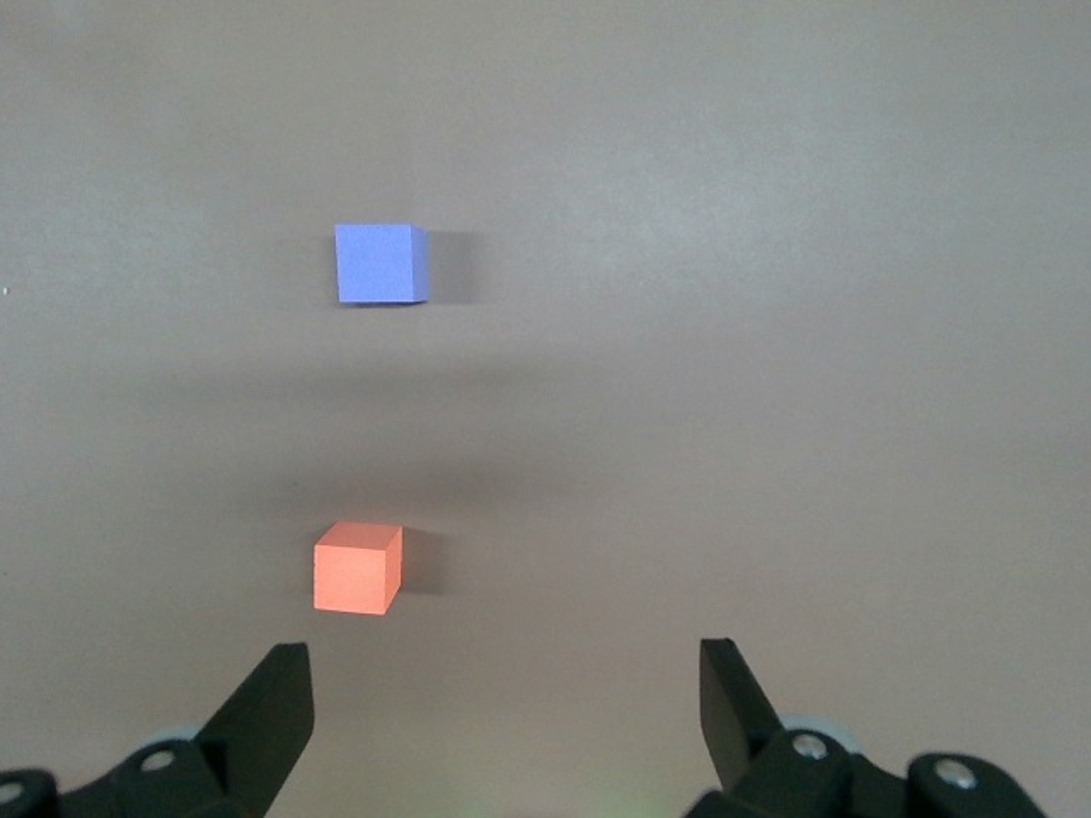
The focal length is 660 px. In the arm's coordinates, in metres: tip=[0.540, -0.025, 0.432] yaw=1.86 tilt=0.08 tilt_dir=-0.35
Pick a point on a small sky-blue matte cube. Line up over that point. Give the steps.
Small sky-blue matte cube: at (380, 256)
Spot straight below the gripper: (556, 391)
Gap right in the picture ~ -0.132 m
Gap up in the picture ~ 0.117 m
Picture right, in the arm's axes = (cos(yaw), sin(yaw)) = (cos(1.86), sin(1.86)) = (-0.285, 0.958)
Picture up, in the arm's axes = (-sin(yaw), cos(yaw)) = (-0.958, -0.285)
Move = gap right * picture right + gap up * picture up = -0.132 * (-0.285, 0.958) + 0.117 * (-0.958, -0.285) = (-0.074, -0.160) m
New position = tip + move = (0.540, -0.025) + (-0.074, -0.160) = (0.466, -0.185) m
Length of the move = sqrt((-0.074)**2 + (-0.160)**2) = 0.176 m
Lined up already (within 0.02 m)? 0.176 >= 0.02, so no
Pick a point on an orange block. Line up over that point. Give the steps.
Orange block: at (358, 554)
Spot straight below the gripper: (556, 391)
Gap right in the picture ~ -0.168 m
Gap up in the picture ~ -0.131 m
Picture right, in the arm's axes = (cos(yaw), sin(yaw)) = (cos(1.86), sin(1.86)) = (-0.285, 0.958)
Picture up, in the arm's axes = (-sin(yaw), cos(yaw)) = (-0.958, -0.285)
Move = gap right * picture right + gap up * picture up = -0.168 * (-0.285, 0.958) + (-0.131) * (-0.958, -0.285) = (0.173, -0.124) m
New position = tip + move = (0.540, -0.025) + (0.173, -0.124) = (0.713, -0.149) m
Length of the move = sqrt(0.173**2 + (-0.124)**2) = 0.213 m
Lined up already (within 0.02 m)? 0.213 >= 0.02, so no
